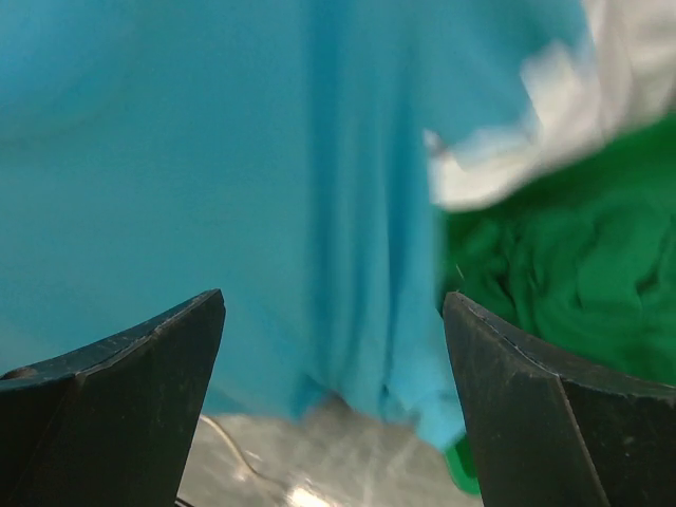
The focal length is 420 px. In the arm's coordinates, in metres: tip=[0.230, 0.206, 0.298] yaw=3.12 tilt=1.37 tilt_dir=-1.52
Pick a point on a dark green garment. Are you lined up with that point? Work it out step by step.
Dark green garment: pixel (571, 259)
Where the gripper would land if lowered straight down: (442, 394)
Error right in the picture ≈ 0.116 m
Error up in the picture ≈ 0.097 m
Picture right, in the arm's axes = (cos(yaw), sin(yaw)) = (cos(3.12), sin(3.12)) = (-1.000, 0.022)
Picture up, in the arm's axes = (-sin(yaw), cos(yaw)) = (-0.022, -1.000)
Move = error right × picture right + error up × picture up = 0.116 × (-1.000, 0.022) + 0.097 × (-0.022, -1.000) = (-0.118, -0.094) m
Goal = tip + move = (0.230, 0.206) + (-0.118, -0.094) = (0.112, 0.112) m
Distance to move = √((-0.118)² + (-0.094)²) = 0.151 m
Lined up (within 0.02 m)? 0.151 ≥ 0.02, so no
